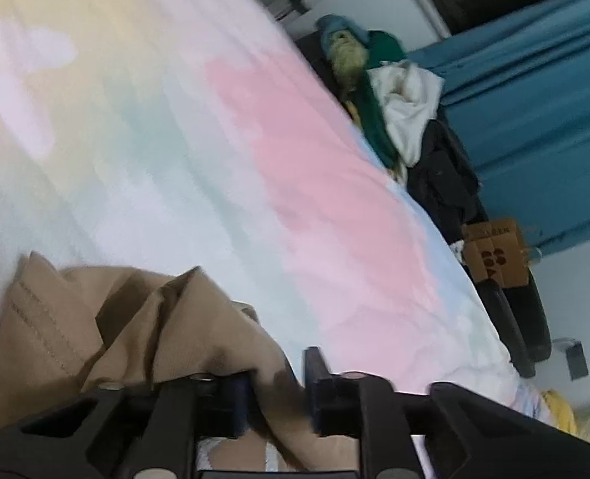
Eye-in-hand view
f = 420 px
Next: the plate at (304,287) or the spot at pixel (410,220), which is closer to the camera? I don't see the plate anywhere in the frame.
I want to know how far the spot at pixel (538,140) is from the spot at pixel (125,296). (Unit: mm) Straight line: 1953mm.
Looking at this photo, would you say the small cardboard box is nearer to the camera than the spot at pixel (153,217)? Write 1 for yes and 0 for no. 0
distance from the spot at pixel (204,253) to the spot at pixel (91,215) in mm? I'd say 66mm.
Give the pixel coordinates of the bed. (96,106)
